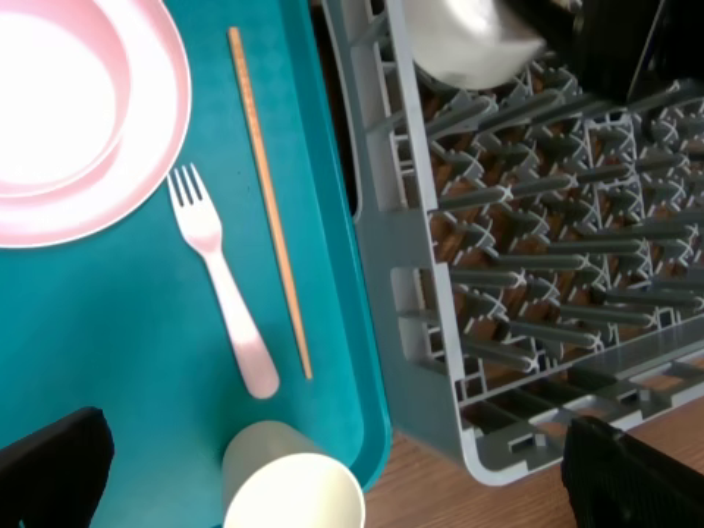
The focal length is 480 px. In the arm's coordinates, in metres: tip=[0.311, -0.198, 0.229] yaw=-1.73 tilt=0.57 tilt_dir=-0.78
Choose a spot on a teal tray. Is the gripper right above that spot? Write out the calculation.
Teal tray: at (19, 336)
Spot straight below the gripper: (212, 315)
Offset right in the picture ≈ -0.109 m
Offset up in the picture ≈ -0.009 m
Picture right, in the arm's axes = (cos(yaw), sin(yaw)) = (cos(-1.73), sin(-1.73)) = (-0.159, -0.987)
Picture up, in the arm's axes = (-sin(yaw), cos(yaw)) = (0.987, -0.159)
Move = offset right × picture right + offset up × picture up = -0.109 × (-0.159, -0.987) + (-0.009) × (0.987, -0.159) = (0.008, 0.109) m
Goal = tip + move = (0.311, -0.198) + (0.008, 0.109) = (0.319, -0.089) m
Distance to move = √(0.008² + 0.109²) = 0.109 m
Lined up (within 0.02 m)? 0.109 ≥ 0.02, so no
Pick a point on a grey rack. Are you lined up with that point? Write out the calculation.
Grey rack: at (635, 351)
Spot straight below the gripper: (212, 315)
Offset right in the picture ≈ 0.336 m
Offset up in the picture ≈ -0.035 m
Picture right, in the arm's axes = (cos(yaw), sin(yaw)) = (cos(-1.73), sin(-1.73)) = (-0.159, -0.987)
Picture up, in the arm's axes = (-sin(yaw), cos(yaw)) = (0.987, -0.159)
Move = offset right × picture right + offset up × picture up = 0.336 × (-0.159, -0.987) + (-0.035) × (0.987, -0.159) = (-0.088, -0.326) m
Goal = tip + move = (0.311, -0.198) + (-0.088, -0.326) = (0.223, -0.524) m
Distance to move = √((-0.088)² + (-0.326)²) = 0.338 m
Lined up (within 0.02 m)? 0.338 ≥ 0.02, so no
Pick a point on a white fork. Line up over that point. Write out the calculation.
White fork: at (195, 211)
Spot straight below the gripper: (212, 315)
Offset right in the picture ≈ -0.012 m
Offset up in the picture ≈ 0.067 m
Picture right, in the arm's axes = (cos(yaw), sin(yaw)) = (cos(-1.73), sin(-1.73)) = (-0.159, -0.987)
Picture up, in the arm's axes = (-sin(yaw), cos(yaw)) = (0.987, -0.159)
Move = offset right × picture right + offset up × picture up = -0.012 × (-0.159, -0.987) + 0.067 × (0.987, -0.159) = (0.068, 0.001) m
Goal = tip + move = (0.311, -0.198) + (0.068, 0.001) = (0.379, -0.197) m
Distance to move = √(0.068² + 0.001²) = 0.068 m
Lined up before moving (within 0.02 m)? 0.068 ≥ 0.02, so no
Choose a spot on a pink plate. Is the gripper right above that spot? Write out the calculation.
Pink plate: at (46, 219)
Spot straight below the gripper: (212, 315)
Offset right in the picture ≈ -0.095 m
Offset up in the picture ≈ 0.059 m
Picture right, in the arm's axes = (cos(yaw), sin(yaw)) = (cos(-1.73), sin(-1.73)) = (-0.159, -0.987)
Picture up, in the arm's axes = (-sin(yaw), cos(yaw)) = (0.987, -0.159)
Move = offset right × picture right + offset up × picture up = -0.095 × (-0.159, -0.987) + 0.059 × (0.987, -0.159) = (0.073, 0.084) m
Goal = tip + move = (0.311, -0.198) + (0.073, 0.084) = (0.384, -0.114) m
Distance to move = √(0.073² + 0.084²) = 0.111 m
Lined up (within 0.02 m)? 0.111 ≥ 0.02, so no
